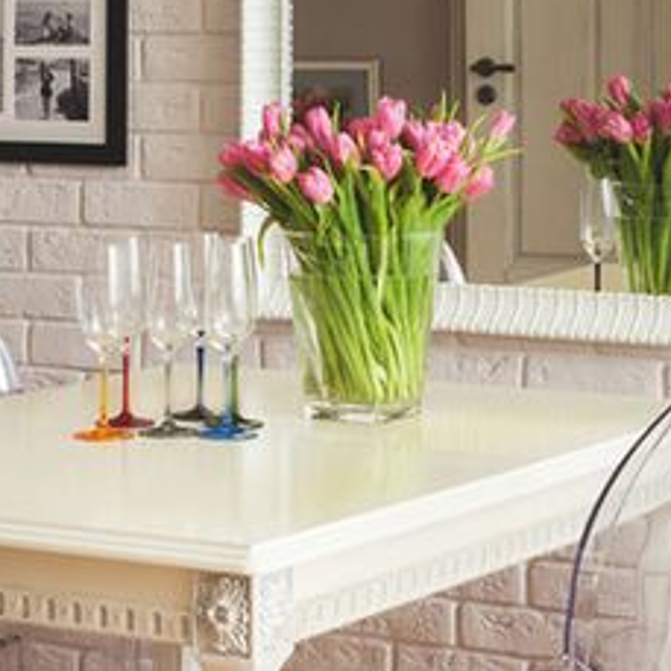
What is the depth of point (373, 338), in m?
3.859
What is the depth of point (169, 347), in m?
3.684
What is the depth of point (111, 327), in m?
3.682
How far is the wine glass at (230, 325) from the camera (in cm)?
369.9
